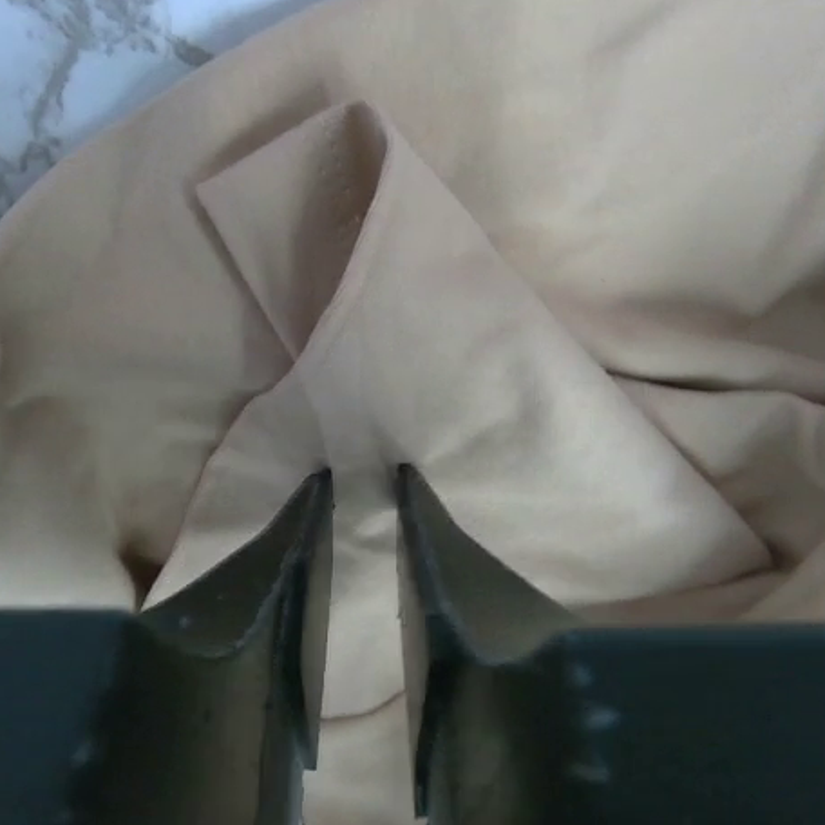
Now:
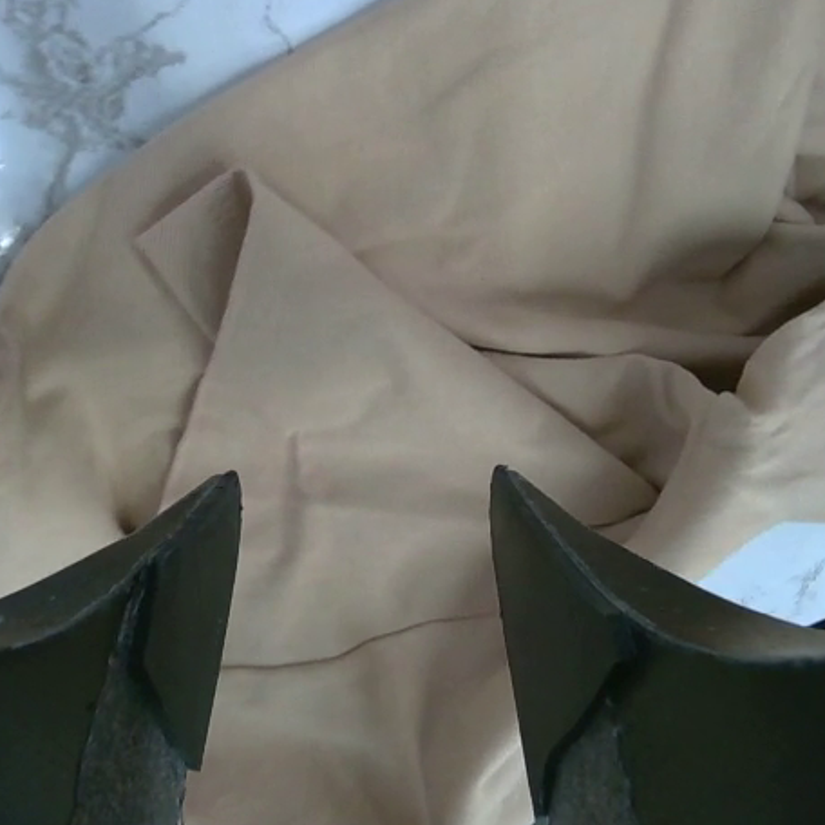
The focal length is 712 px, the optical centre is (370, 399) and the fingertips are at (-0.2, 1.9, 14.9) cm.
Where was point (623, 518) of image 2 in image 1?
[728, 580]
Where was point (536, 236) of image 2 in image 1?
[681, 232]
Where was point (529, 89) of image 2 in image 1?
[721, 42]
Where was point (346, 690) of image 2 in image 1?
[372, 749]
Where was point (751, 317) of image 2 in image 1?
out of view
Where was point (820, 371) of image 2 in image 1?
out of view
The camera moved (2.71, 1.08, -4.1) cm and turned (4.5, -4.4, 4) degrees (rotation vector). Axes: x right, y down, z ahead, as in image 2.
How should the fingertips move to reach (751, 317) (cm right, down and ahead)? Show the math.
Match in image 1: out of view, so can't triangulate
Depth by eye ~ 21.4 cm
Right of the camera ~ 11.6 cm
Down from the camera ~ -2.5 cm
From the fingertips = (right, down, depth) - fingertips = (11.6, -2.5, 21.4) - (-0.2, 1.9, 14.9) = (11.8, -4.4, 6.5) cm
Between the fingers? no
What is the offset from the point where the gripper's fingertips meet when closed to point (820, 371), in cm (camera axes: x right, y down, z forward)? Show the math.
Match in image 1: out of view, so can't triangulate
Depth by eye ~ 17.1 cm
Right of the camera ~ 11.0 cm
Down from the camera ~ -0.7 cm
From the fingertips = (right, down, depth) - fingertips = (11.0, -0.7, 17.1) - (-0.2, 1.9, 14.9) = (11.2, -2.6, 2.2) cm
Between the fingers? no
